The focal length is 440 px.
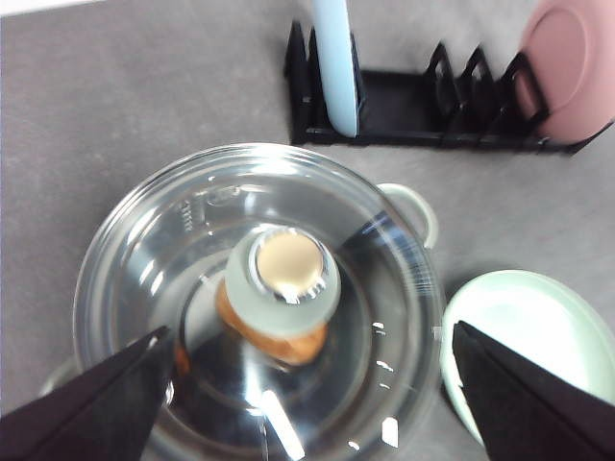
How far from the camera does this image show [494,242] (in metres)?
0.534

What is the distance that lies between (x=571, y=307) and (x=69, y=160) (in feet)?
1.887

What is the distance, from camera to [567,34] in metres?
0.499

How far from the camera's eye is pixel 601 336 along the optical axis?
1.648 ft

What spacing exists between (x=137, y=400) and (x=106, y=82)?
505 millimetres

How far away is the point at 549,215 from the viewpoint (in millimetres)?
571

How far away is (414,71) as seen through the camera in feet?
2.077

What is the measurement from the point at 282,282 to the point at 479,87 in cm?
49.4

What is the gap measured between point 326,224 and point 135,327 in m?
0.178

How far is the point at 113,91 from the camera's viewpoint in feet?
1.669

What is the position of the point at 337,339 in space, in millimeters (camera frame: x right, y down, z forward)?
(17, 102, 404)

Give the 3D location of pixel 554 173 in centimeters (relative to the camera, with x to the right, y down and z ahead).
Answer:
(32.5, -7.8, 60.6)

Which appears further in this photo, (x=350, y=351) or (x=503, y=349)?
(x=350, y=351)

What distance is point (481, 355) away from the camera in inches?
4.21

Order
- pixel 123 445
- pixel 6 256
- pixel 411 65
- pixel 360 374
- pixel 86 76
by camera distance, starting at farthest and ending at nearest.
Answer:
pixel 411 65 → pixel 86 76 → pixel 6 256 → pixel 360 374 → pixel 123 445

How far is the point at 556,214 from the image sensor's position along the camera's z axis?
57.5 cm

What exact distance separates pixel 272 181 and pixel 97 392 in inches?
11.00

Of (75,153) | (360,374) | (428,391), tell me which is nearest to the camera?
(428,391)

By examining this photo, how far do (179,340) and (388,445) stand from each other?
0.189m

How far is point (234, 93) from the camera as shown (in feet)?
1.795

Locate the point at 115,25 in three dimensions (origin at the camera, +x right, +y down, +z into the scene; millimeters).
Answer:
(-257, -258, 554)

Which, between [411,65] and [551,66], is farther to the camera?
[411,65]

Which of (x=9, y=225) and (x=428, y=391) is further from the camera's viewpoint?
(x=9, y=225)
